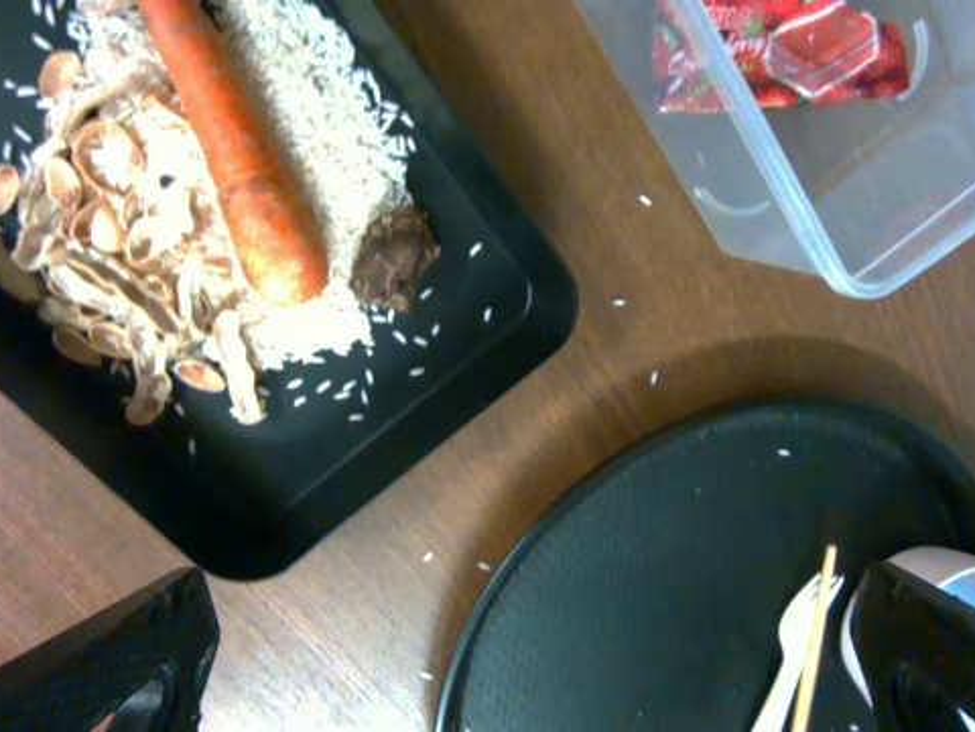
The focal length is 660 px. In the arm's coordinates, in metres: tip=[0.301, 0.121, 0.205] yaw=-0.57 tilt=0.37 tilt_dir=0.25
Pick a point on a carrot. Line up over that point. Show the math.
Carrot: pixel (275, 224)
Where the gripper would land: (417, 356)
Error right in the picture: about -0.053 m
Error up in the picture: about 0.056 m
Picture right, in the arm's axes = (cos(yaw), sin(yaw)) = (cos(-0.57), sin(-0.57)) = (0.842, -0.540)
Picture up, in the arm's axes = (-sin(yaw), cos(yaw)) = (0.540, 0.842)
Move = error right * picture right + error up * picture up = -0.053 * (0.842, -0.540) + 0.056 * (0.540, 0.842) = (-0.014, 0.076) m
Goal = tip + move = (0.301, 0.121) + (-0.014, 0.076) = (0.287, 0.197) m
Length of the move = sqrt((-0.014)^2 + 0.076^2) = 0.077 m
Lined up to begin with (within 0.02 m)? 0.077 >= 0.02, so no
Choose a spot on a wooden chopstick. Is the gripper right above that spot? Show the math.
Wooden chopstick: pixel (829, 560)
Where the gripper would land: (417, 356)
Error right in the picture: about 0.233 m
Error up in the picture: about -0.128 m
Picture right, in the arm's axes = (cos(yaw), sin(yaw)) = (cos(-0.57), sin(-0.57)) = (0.842, -0.540)
Picture up, in the arm's axes = (-sin(yaw), cos(yaw)) = (0.540, 0.842)
Move = error right * picture right + error up * picture up = 0.233 * (0.842, -0.540) + (-0.128) * (0.540, 0.842) = (0.127, -0.234) m
Goal = tip + move = (0.301, 0.121) + (0.127, -0.234) = (0.428, -0.113) m
Length of the move = sqrt(0.127^2 + (-0.234)^2) = 0.266 m
Lined up (within 0.02 m)? 0.266 >= 0.02, so no
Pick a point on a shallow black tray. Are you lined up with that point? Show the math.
Shallow black tray: pixel (246, 499)
Where the gripper would land: (417, 356)
Error right in the picture: about -0.077 m
Error up in the picture: about -0.062 m
Picture right, in the arm's axes = (cos(yaw), sin(yaw)) = (cos(-0.57), sin(-0.57)) = (0.842, -0.540)
Picture up, in the arm's axes = (-sin(yaw), cos(yaw)) = (0.540, 0.842)
Move = error right * picture right + error up * picture up = -0.077 * (0.842, -0.540) + (-0.062) * (0.540, 0.842) = (-0.098, -0.011) m
Goal = tip + move = (0.301, 0.121) + (-0.098, -0.011) = (0.203, 0.110) m
Length of the move = sqrt((-0.098)^2 + (-0.011)^2) = 0.099 m
Lined up (within 0.02 m)? 0.099 >= 0.02, so no
